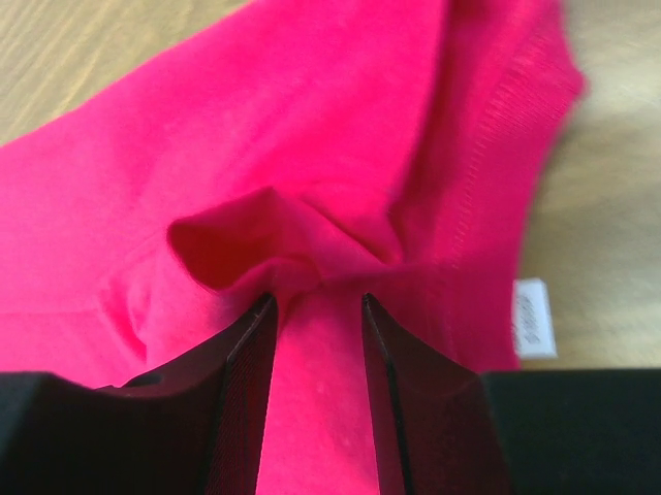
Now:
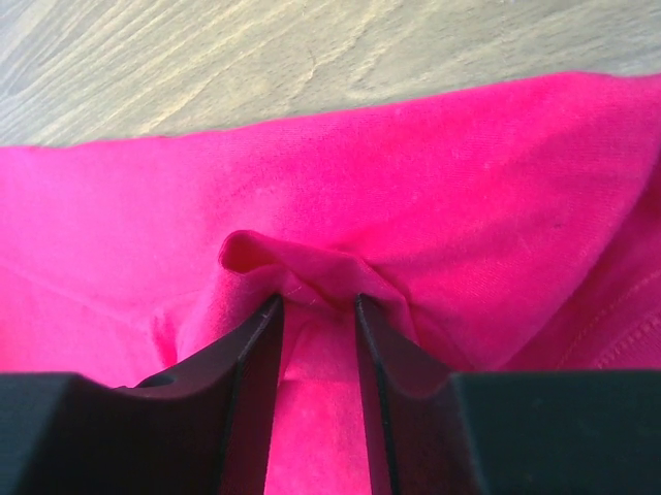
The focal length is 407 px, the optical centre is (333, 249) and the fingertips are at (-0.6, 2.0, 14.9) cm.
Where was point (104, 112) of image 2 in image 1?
[14, 115]
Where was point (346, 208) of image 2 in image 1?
[246, 117]
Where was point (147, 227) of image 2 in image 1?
[76, 205]
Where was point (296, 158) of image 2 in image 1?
[190, 79]
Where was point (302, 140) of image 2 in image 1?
[189, 57]
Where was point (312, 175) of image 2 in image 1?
[208, 94]
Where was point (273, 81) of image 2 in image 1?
[159, 25]
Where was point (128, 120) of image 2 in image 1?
[38, 112]
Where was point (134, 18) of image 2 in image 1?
[23, 10]
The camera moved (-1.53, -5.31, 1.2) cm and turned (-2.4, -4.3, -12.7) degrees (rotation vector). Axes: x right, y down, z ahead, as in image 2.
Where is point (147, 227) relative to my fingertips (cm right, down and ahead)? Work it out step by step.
Match in image 1: (76, 205)
Lens distortion: small
Without the rotation = (76, 205) rotated by (2.4, 4.3, 12.7) degrees = (132, 140)
Disparity in y = 140 - 227 = -87 px
Pixels from centre = 140 - 249 = -109 px
Depth = (focal length * move down - pixels from centre * move ahead) / disparity = (407 * (-5.31) - (-109) * 1.2) / (-87) = (-2161.17 - (-130.8)) / (-87) = -2030.37 / (-87) = 23.3 cm
Right of the camera = (x - centre x) * depth / focal length = (147 - 333) * 23.3 / 407 = -10.6 cm
Down from the camera = (y - centre y) * depth / focal length = (227 - 249) * 23.3 / 407 = -1.3 cm
Offset = (right, down, depth) - fingertips = (-10.6, -1.3, 23.3) - (-0.6, 2.0, 14.9) = (-10.0, -3.3, 8.4) cm
If I closed now, would that point be between the fingertips? no
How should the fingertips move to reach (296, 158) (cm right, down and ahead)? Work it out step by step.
Match in image 1: (190, 79)
Lens distortion: small
Without the rotation = (190, 79) rotated by (2.4, 4.3, 12.7) degrees = (263, 38)
Disparity in y = 38 - 158 = -120 px
Pixels from centre = 38 - 249 = -211 px
Depth = (focal length * move down - pixels from centre * move ahead) / disparity = (407 * (-5.31) - (-211) * 1.2) / (-120) = (-2161.17 - (-253.2)) / (-120) = -1907.97 / (-120) = 15.9 cm
Right of the camera = (x - centre x) * depth / focal length = (296 - 333) * 15.9 / 407 = -1.4 cm
Down from the camera = (y - centre y) * depth / focal length = (158 - 249) * 15.9 / 407 = -3.6 cm
Offset = (right, down, depth) - fingertips = (-1.4, -3.6, 15.9) - (-0.6, 2.0, 14.9) = (-0.8, -5.6, 1.0) cm
If I closed now, would that point be between the fingertips? no
